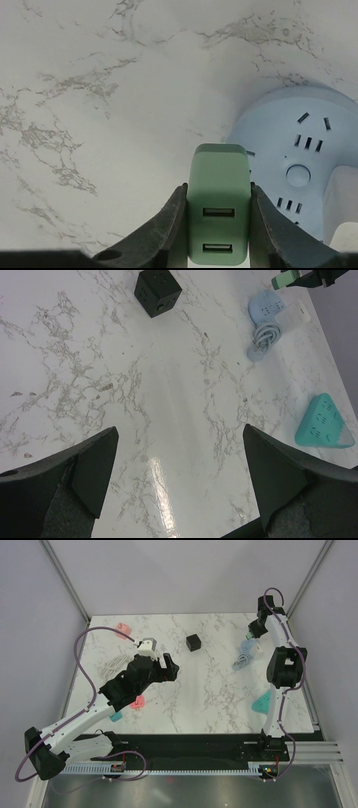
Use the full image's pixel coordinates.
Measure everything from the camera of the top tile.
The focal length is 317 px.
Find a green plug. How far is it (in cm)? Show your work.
Location: (220, 165)
Edge pixels: (218, 144), (218, 265)
Span in the image = 265 - 144 = 121 px
Actual span ≈ 5.6 cm
Distance = focal length * actual span / span in the image = 317 * 5.6 / 121 = 14.7 cm
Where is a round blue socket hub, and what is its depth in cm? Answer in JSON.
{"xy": [307, 147], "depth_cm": 18.5}
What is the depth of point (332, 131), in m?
0.178
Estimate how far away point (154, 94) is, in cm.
23.9
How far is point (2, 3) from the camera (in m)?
0.248
